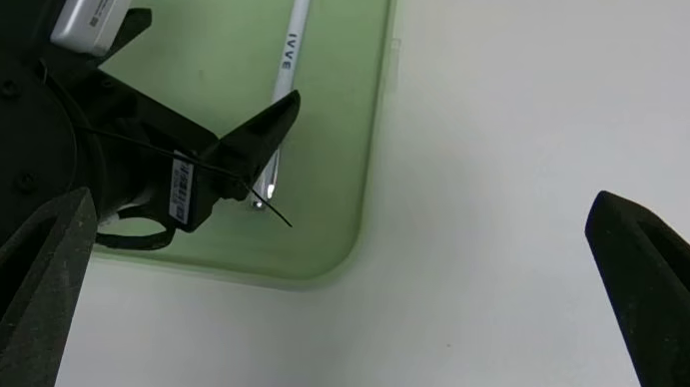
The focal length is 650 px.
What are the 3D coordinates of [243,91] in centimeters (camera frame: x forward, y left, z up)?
(36.9, 5.9, 5.8)

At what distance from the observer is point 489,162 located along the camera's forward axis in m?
0.338

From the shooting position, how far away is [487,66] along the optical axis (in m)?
0.349

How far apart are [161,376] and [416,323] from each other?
142 mm

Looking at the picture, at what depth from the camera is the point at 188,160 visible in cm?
26.6

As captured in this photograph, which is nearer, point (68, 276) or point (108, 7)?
point (68, 276)

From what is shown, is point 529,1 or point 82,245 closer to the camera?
point 82,245

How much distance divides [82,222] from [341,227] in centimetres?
23.8

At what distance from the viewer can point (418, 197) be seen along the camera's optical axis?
0.341m

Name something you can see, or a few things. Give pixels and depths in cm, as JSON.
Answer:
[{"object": "pen", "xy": [286, 67], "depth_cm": 36.2}]

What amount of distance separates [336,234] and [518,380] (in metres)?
0.115

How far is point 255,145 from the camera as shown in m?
0.295

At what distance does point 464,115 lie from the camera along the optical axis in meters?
0.346

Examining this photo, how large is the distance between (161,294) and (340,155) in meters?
0.126

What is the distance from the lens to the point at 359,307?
33.3cm

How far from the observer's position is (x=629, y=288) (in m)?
0.109

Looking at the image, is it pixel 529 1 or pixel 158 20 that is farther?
pixel 158 20

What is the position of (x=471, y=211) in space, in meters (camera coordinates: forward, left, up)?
(0.334, -0.063, -0.010)
